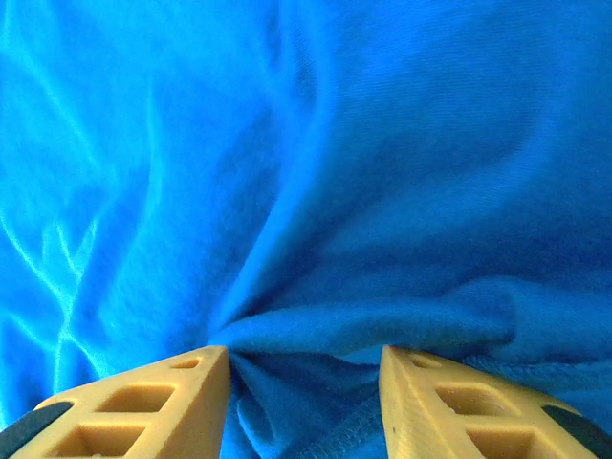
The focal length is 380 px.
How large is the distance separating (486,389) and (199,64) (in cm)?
9.6

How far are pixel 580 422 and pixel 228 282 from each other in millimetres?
80

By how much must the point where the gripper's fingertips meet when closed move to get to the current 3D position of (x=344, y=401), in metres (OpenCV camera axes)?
(0.010, 0.010, 0.002)

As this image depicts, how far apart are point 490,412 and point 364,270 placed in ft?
0.12

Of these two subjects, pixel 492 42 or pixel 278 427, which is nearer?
pixel 492 42

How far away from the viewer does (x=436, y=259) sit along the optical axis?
0.08 m

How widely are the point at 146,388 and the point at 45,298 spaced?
9.6 cm

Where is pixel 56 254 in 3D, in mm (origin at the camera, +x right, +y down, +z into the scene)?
(-86, 10, 130)

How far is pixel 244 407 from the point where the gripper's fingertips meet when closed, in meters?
0.02

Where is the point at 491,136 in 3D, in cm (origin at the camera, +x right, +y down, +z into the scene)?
(3.6, -1.8, 7.2)

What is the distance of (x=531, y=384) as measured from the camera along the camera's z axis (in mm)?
71

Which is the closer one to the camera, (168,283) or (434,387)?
(434,387)

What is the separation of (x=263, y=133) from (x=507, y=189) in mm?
55

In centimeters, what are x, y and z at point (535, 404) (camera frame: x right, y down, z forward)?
(4.0, 3.0, 6.4)

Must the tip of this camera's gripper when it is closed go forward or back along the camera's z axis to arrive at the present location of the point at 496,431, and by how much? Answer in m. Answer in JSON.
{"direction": "back", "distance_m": 0.035}

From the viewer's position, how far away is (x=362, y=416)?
93mm

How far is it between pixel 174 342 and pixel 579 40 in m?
0.12

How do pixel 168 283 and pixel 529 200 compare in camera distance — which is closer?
pixel 529 200

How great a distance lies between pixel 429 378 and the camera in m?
0.07

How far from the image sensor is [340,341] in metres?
0.09

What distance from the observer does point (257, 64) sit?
0.288ft

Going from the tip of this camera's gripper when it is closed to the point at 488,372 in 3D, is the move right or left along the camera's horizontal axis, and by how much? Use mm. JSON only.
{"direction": "right", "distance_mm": 36}

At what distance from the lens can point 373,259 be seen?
8.8 cm

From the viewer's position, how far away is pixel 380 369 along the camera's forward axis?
0.308 ft

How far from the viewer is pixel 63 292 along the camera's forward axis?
0.432 feet
